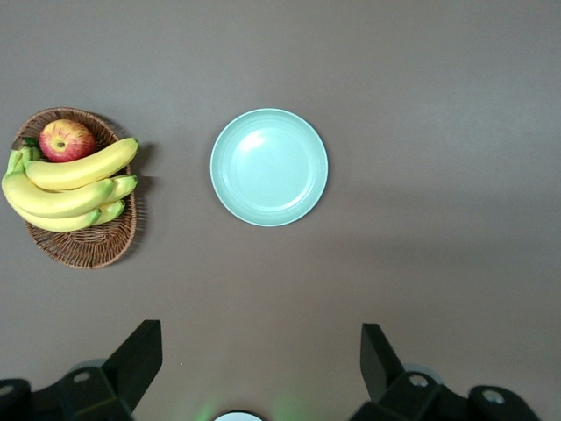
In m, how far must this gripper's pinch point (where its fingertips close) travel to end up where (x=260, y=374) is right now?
0.574

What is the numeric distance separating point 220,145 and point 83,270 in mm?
360

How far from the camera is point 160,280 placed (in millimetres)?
642

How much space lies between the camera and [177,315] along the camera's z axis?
0.655 meters

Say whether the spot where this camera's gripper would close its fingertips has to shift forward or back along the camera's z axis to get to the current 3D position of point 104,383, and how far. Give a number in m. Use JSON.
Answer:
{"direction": "back", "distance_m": 0.062}

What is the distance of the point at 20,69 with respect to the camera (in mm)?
570

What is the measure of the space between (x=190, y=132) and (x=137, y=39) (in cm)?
17.1

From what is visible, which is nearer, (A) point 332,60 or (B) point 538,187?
(A) point 332,60

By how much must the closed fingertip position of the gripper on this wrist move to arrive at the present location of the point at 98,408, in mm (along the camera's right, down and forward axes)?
(-36, -14, -81)

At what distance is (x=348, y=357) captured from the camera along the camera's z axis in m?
0.662

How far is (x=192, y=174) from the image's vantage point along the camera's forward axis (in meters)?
0.601

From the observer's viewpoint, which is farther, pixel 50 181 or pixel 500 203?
pixel 500 203

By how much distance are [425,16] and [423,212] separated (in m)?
0.323

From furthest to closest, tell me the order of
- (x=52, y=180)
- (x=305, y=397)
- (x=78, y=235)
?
(x=305, y=397) > (x=78, y=235) > (x=52, y=180)

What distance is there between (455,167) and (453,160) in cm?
1.4

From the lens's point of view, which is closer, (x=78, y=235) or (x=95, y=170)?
(x=95, y=170)

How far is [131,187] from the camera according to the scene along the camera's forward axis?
55.3cm

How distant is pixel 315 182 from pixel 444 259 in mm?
279

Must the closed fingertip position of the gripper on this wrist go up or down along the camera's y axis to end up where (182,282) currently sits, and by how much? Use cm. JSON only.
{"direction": "down", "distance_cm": 6.7}

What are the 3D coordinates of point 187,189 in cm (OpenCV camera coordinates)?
(-17.1, -4.5, 60.6)

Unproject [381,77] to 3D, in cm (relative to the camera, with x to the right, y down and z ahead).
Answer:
(16.4, -22.7, 56.2)

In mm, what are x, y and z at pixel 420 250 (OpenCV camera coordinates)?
(250, 66, 617)

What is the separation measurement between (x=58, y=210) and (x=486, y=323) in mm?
768

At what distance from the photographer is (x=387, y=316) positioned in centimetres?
64.2

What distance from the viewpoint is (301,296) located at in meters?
0.640

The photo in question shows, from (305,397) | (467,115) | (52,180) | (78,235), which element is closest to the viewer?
(52,180)

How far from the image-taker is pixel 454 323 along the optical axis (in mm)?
642
